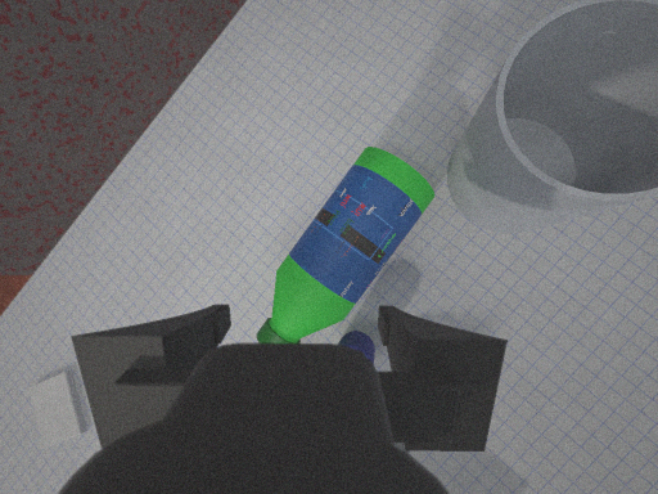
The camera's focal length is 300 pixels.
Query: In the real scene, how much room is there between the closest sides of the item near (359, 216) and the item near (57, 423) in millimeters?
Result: 202
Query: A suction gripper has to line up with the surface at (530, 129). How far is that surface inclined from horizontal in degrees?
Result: 0
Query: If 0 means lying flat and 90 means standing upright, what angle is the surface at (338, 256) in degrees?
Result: 9
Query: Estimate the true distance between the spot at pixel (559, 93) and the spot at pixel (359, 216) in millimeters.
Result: 151
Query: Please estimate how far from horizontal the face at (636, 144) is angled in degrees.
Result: 90
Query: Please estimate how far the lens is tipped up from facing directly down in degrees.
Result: 11
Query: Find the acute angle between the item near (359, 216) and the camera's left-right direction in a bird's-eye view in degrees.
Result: 53
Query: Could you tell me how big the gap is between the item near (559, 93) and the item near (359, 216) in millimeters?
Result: 19
